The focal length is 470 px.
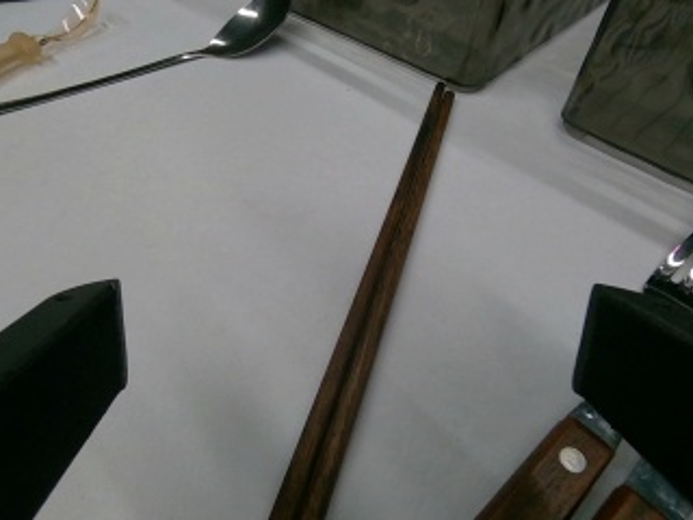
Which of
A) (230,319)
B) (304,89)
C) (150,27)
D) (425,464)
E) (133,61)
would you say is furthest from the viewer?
(150,27)

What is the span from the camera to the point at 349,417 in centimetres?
12.9

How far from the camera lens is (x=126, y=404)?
0.133 m

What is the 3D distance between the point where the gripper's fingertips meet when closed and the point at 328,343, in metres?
0.037

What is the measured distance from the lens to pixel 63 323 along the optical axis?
0.066 meters

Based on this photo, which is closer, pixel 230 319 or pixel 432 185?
pixel 230 319

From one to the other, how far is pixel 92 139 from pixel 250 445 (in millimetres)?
163

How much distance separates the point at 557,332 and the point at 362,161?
0.316 ft

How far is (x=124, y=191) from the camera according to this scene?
18.6 centimetres

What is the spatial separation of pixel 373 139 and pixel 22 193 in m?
0.152

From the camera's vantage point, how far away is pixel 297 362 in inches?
5.54

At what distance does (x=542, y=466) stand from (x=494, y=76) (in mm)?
174

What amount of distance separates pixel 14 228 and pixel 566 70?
25.3 centimetres

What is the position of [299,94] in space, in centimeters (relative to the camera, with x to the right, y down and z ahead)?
(-2.3, -7.9, 22.4)

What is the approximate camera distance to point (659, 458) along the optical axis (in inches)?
3.10

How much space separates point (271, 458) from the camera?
0.407ft

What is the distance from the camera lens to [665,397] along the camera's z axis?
77mm

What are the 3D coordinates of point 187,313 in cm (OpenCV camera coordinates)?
(-5.3, 1.8, 15.1)

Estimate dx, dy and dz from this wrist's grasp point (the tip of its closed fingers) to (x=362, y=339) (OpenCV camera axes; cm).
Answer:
(0.7, 1.5, 3.1)

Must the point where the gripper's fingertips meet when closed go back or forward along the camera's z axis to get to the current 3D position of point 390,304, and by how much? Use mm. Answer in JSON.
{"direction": "forward", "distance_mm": 40}

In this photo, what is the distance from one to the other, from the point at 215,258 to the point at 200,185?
0.132 feet

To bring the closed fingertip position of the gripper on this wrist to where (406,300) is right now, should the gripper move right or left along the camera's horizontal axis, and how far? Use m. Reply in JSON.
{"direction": "right", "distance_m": 0.021}

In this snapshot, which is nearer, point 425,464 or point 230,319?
point 425,464

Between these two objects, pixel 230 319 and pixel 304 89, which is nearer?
pixel 230 319

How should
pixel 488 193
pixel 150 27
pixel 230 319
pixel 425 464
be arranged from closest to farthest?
pixel 425 464, pixel 230 319, pixel 488 193, pixel 150 27

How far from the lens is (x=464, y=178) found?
188mm

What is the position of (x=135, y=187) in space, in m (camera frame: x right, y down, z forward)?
(-0.088, -0.030, 0.187)
